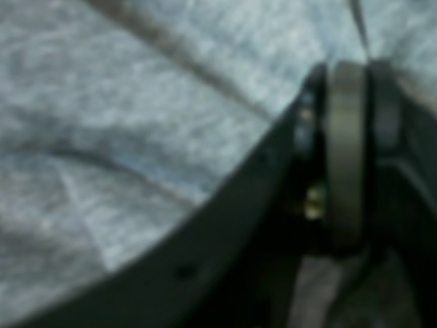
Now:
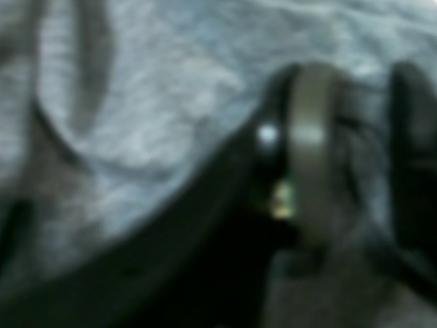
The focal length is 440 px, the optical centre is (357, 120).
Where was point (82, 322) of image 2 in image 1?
on the gripper
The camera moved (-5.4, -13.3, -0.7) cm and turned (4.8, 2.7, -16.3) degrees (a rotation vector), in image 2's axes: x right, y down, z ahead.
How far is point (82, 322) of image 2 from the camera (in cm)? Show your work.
In image 1: it moves with the camera, so can't triangulate
Estimated depth ≈ 4.8 cm
